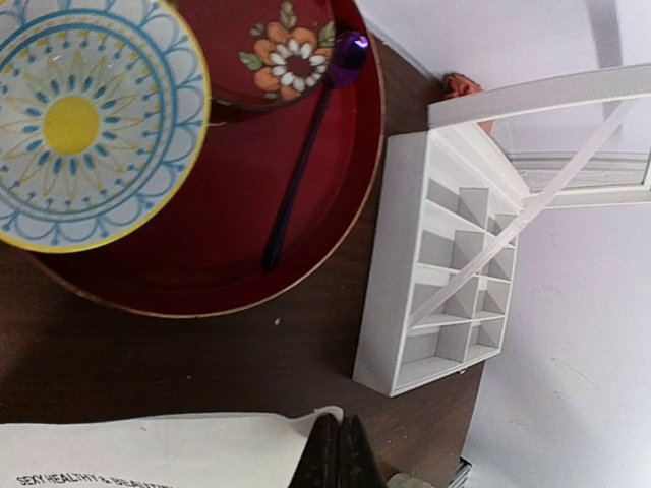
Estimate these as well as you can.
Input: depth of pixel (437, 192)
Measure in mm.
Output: Depth: 397 mm.
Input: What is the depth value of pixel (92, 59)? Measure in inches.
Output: Maybe 5.0 in.
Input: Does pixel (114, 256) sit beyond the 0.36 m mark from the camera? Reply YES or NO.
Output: NO.
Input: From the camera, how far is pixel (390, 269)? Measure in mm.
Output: About 311 mm from the camera.
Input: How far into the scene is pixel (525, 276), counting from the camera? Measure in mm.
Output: 642 mm or so.
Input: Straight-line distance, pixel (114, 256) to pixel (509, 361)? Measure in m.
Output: I get 0.733 m.
